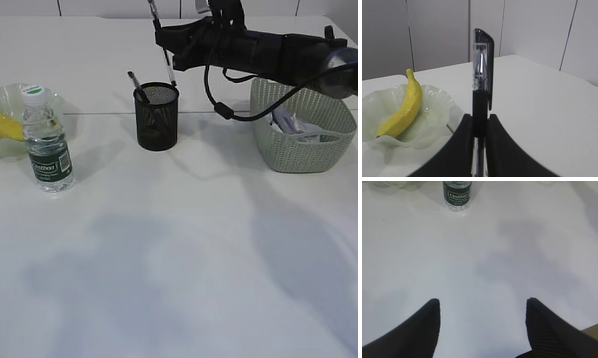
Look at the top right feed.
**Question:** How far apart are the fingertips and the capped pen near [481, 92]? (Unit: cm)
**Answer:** The capped pen near [481, 92] is 2.5 centimetres away.

